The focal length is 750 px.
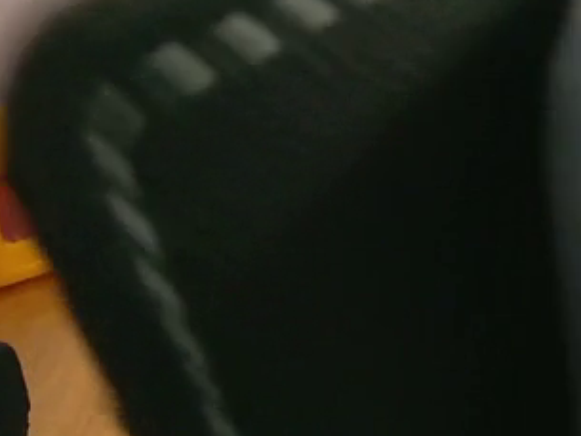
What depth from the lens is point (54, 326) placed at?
1.926ft

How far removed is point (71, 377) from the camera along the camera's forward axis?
54.8 cm

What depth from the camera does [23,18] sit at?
77.4 cm

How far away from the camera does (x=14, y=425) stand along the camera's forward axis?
0.10 m

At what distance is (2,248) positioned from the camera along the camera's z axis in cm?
57.7

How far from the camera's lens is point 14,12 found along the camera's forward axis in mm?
773
